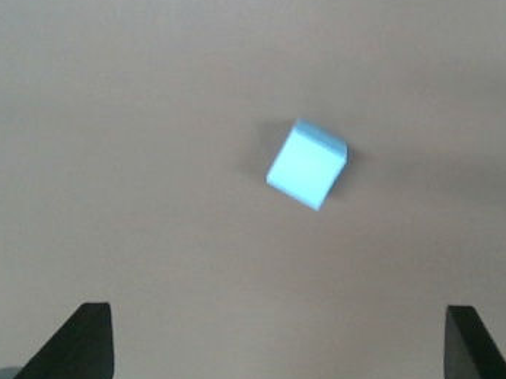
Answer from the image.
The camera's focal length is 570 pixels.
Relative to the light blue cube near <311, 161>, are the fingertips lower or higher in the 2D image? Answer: Lower
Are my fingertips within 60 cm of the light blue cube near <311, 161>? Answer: Yes
